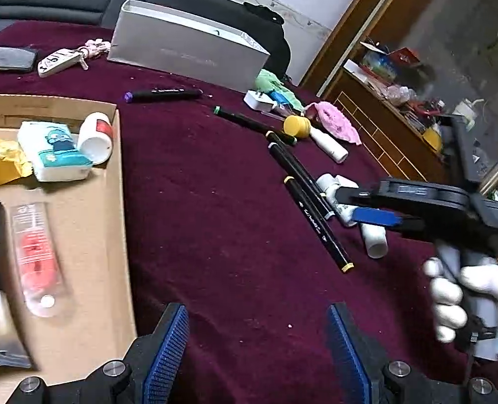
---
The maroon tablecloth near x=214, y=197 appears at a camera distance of 0.312 m.
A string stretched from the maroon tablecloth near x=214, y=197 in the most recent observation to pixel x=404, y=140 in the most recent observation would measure 1.065 m.
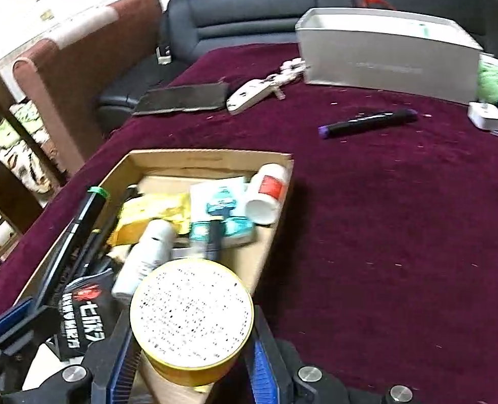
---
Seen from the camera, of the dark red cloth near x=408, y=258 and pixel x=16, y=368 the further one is the dark red cloth near x=408, y=258.
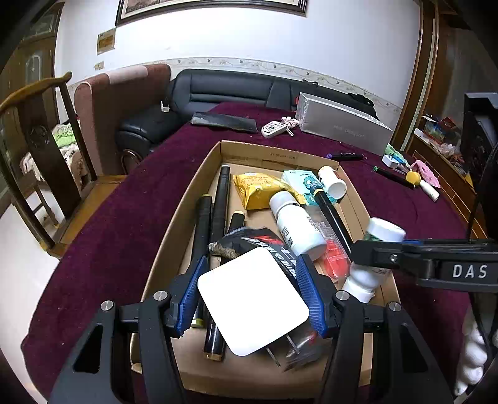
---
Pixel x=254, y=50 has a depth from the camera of 1.199 m.
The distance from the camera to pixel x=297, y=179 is 0.256 m.
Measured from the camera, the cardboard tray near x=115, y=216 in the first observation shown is 0.199 m away.
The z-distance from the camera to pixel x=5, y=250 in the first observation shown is 0.158 m.
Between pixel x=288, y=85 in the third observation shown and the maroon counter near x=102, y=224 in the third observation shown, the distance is 1.530 m.
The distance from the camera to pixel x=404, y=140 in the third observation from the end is 1.101 m.
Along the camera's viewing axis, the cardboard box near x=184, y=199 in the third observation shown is 0.174 m out.
